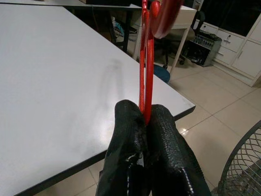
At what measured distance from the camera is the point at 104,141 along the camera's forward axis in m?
0.205

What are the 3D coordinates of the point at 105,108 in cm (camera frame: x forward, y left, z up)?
(25.1, 3.8, -1.7)

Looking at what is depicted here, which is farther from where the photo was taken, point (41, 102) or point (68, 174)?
point (41, 102)

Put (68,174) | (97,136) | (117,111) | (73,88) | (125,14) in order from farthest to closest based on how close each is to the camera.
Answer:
(125,14), (73,88), (97,136), (68,174), (117,111)

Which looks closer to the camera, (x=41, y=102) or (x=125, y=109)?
(x=125, y=109)

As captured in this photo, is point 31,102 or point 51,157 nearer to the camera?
point 51,157

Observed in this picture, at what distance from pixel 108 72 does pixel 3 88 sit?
0.174 meters

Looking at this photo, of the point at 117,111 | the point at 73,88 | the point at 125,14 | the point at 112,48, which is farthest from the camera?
the point at 125,14

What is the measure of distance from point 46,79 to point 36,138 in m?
0.127

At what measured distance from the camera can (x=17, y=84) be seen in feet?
0.861

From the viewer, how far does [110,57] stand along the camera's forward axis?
0.392 meters

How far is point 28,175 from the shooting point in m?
0.159

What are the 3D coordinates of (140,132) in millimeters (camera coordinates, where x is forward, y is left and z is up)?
(66, -4, -14)

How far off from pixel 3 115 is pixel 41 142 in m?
0.071

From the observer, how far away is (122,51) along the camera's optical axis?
0.432 m

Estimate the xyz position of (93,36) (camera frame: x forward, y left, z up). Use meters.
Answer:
(0.490, 0.110, 0.182)

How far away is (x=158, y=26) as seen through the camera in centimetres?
6.0

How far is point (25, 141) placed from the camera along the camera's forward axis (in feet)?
0.614

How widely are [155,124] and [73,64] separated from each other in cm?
30.2

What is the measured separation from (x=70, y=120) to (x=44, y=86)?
9.1cm

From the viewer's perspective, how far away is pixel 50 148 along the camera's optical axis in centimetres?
18.5

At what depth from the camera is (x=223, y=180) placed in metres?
0.307

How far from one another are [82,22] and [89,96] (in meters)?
0.420
